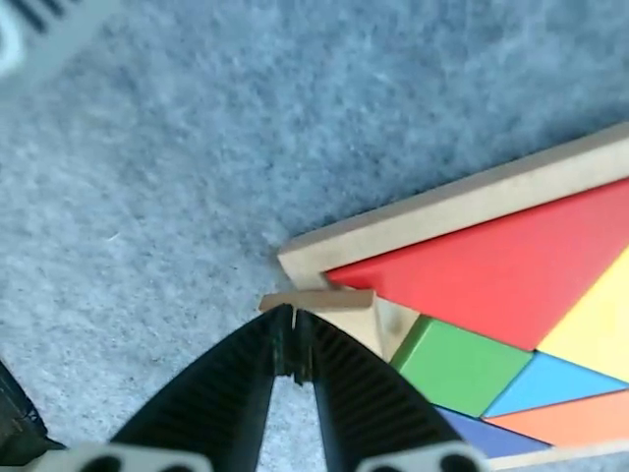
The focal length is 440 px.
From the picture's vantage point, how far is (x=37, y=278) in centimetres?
15.5

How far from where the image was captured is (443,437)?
0.08m

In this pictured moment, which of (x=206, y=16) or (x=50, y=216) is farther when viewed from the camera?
(x=50, y=216)

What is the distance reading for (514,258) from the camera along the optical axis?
0.395 feet

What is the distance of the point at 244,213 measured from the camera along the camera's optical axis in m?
0.13

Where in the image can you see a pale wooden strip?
(319, 300)

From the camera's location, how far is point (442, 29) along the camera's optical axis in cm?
10.2

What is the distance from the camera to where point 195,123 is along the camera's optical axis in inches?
4.70

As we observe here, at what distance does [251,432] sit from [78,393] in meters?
0.13

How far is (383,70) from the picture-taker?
10.8 cm

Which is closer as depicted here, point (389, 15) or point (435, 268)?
point (389, 15)

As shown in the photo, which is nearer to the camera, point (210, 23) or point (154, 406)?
point (154, 406)

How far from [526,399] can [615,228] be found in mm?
67

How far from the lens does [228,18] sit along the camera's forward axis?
10.5 cm

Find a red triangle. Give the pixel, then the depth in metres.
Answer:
(491, 266), 0.123 metres

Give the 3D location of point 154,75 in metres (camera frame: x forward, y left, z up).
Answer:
(0.114, 0.044, 0.041)

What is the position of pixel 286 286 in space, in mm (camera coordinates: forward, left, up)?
(145, 13, -17)

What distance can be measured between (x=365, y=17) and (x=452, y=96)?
2.8 cm

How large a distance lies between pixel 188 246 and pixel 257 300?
0.03 meters

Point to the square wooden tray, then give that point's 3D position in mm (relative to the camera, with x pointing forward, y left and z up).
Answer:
[442,202], at (115, -30, 9)
